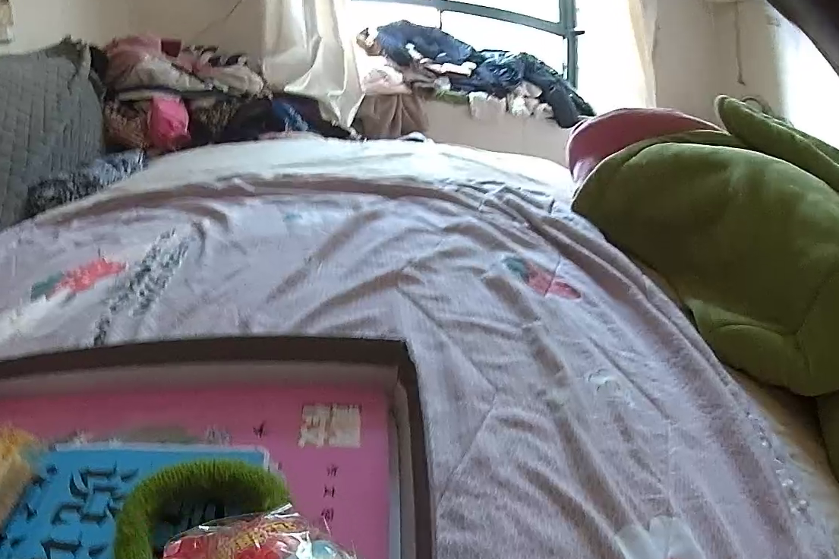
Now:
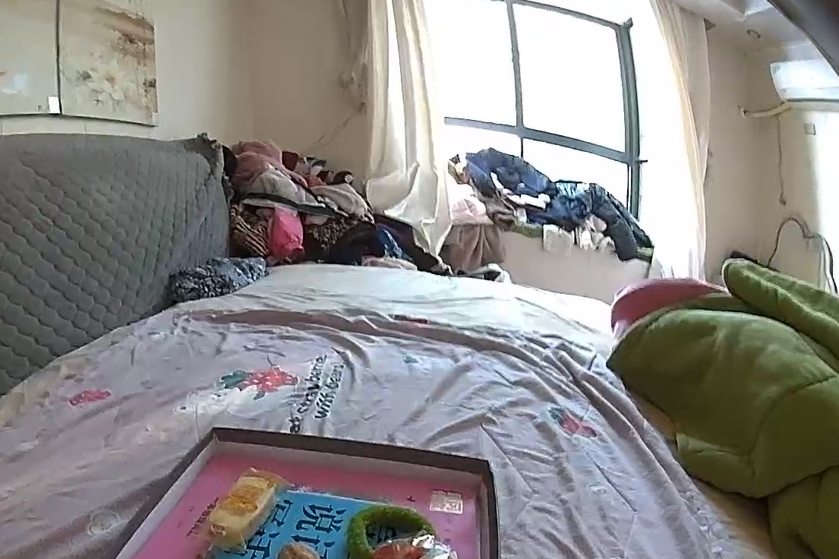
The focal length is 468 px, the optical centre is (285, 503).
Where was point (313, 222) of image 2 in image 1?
[200, 106]
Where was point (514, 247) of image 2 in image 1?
[437, 116]
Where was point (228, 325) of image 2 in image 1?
[70, 224]
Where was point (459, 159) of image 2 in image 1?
[369, 32]
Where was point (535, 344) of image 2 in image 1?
[470, 189]
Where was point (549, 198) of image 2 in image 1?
[474, 65]
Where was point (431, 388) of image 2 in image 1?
[318, 244]
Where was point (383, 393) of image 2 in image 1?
[244, 262]
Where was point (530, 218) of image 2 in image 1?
[454, 86]
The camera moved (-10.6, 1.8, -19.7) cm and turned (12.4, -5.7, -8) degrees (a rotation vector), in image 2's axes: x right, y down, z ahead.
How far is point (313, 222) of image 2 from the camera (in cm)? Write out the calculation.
In image 1: (200, 106)
Lens distortion: too large to triangulate
Estimated depth ≈ 169.6 cm
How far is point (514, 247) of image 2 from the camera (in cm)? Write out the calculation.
In image 1: (437, 116)
Lens distortion: too large to triangulate
Estimated depth ≈ 213.6 cm
